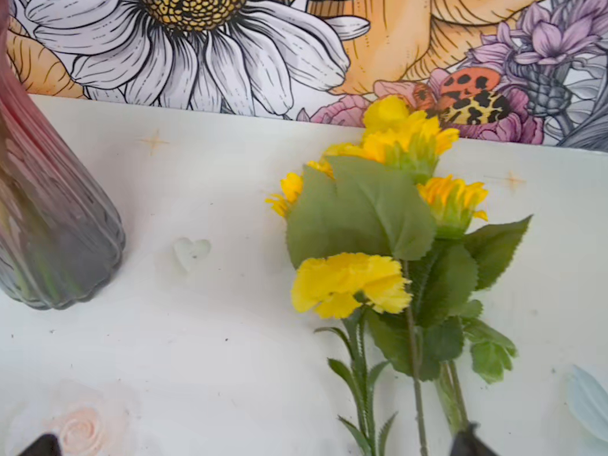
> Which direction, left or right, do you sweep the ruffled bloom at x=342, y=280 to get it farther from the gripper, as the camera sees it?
Right.
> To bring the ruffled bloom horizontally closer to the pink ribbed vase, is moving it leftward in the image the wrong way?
No.
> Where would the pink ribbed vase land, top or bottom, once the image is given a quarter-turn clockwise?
Top.
